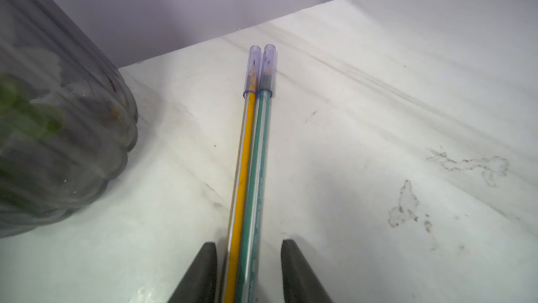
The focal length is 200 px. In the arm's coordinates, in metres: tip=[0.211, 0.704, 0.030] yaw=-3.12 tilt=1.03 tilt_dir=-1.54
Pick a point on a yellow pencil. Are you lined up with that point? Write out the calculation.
Yellow pencil: pixel (244, 164)
Where the gripper would land if it went straight down: (248, 253)
Error right in the image ~ -0.003 m
Error up in the image ~ 0.045 m
Image right, in the arm's axes = (cos(yaw), sin(yaw)) = (cos(-3.12), sin(-3.12)) = (-1.000, -0.022)
Image up, in the arm's axes = (-sin(yaw), cos(yaw)) = (0.022, -1.000)
Move = error right * image right + error up * image up = -0.003 * (-1.000, -0.022) + 0.045 * (0.022, -1.000) = (0.004, -0.045) m
Goal = tip + move = (0.211, 0.704) + (0.004, -0.045) = (0.215, 0.659) m
Length of the move = sqrt(0.004**2 + (-0.045)**2) = 0.045 m
Lined up (within 0.02 m)? 0.045 >= 0.02, so no
